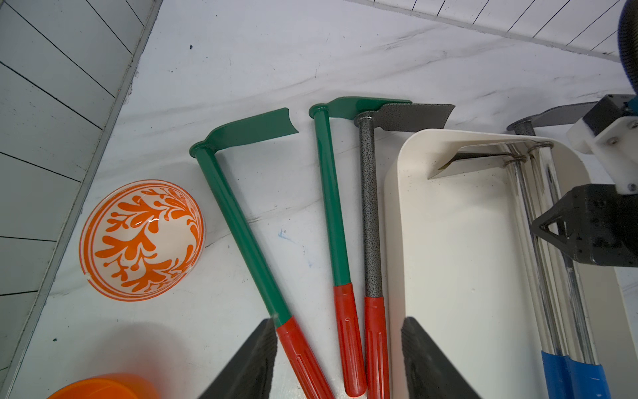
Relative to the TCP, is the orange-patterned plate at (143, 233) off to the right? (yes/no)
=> No.
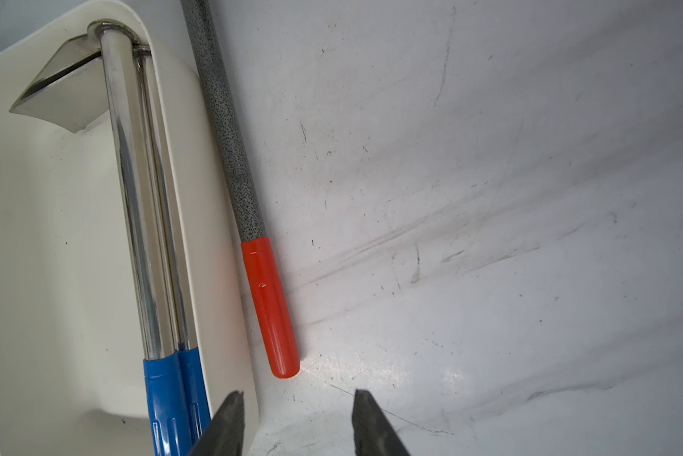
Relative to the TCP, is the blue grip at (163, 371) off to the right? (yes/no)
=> No.
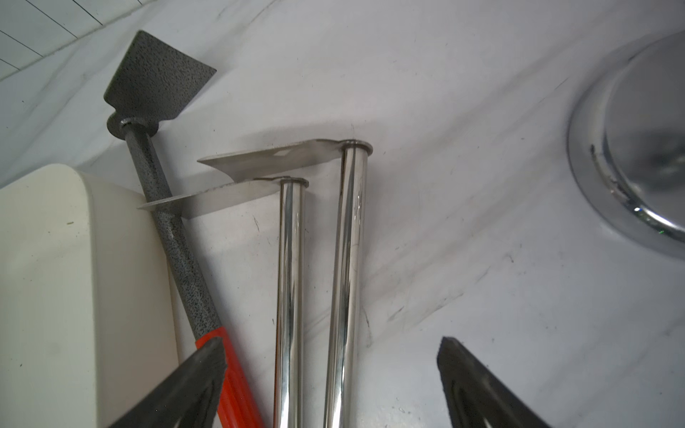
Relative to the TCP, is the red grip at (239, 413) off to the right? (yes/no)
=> No.
